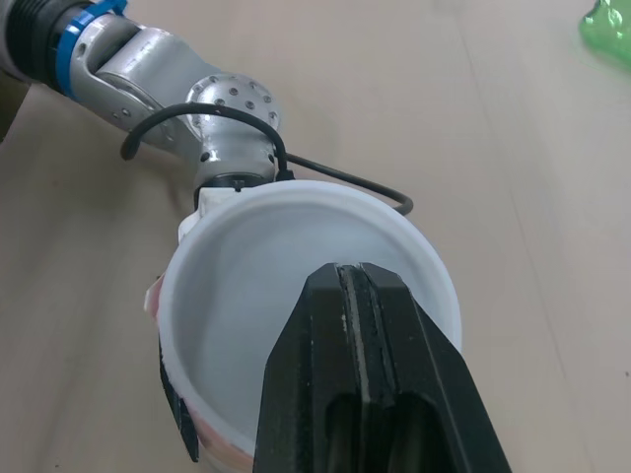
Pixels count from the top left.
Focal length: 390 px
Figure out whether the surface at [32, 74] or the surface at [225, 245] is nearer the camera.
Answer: surface at [225, 245]
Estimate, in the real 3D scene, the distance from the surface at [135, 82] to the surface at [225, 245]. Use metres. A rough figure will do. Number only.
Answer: 0.16
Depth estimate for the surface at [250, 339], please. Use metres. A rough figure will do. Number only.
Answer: 0.10
